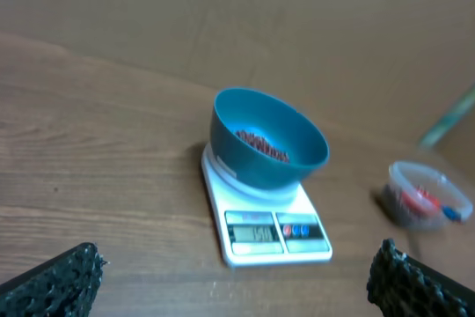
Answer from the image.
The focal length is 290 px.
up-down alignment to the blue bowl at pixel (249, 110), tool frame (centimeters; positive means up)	-5.5
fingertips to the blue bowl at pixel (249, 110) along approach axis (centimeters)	36.2
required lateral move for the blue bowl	right
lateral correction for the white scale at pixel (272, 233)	right
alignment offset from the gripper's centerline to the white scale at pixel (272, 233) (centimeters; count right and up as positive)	[3.8, -16.2]
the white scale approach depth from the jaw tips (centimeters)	20.2
